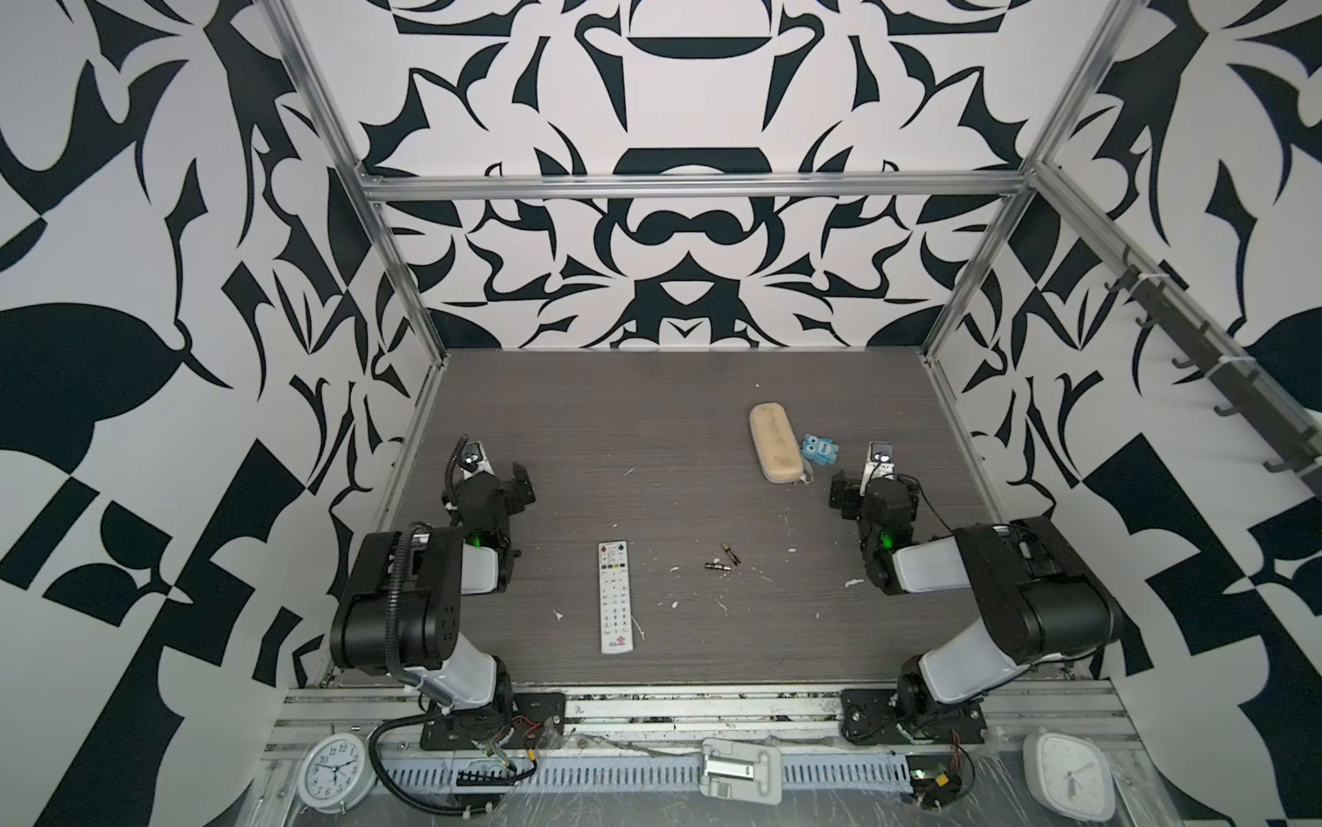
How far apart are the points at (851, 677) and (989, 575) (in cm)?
38.8
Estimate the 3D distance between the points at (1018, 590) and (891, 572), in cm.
23.2
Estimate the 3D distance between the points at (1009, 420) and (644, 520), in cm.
72.8
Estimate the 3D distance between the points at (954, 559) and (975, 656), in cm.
10.1
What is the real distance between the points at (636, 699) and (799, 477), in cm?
47.1
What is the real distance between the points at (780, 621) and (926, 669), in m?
0.240
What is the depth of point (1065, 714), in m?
0.770
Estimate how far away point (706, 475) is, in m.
1.032
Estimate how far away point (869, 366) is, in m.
1.227
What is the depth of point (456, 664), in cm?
55.9
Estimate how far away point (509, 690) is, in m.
0.696
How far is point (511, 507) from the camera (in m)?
0.879
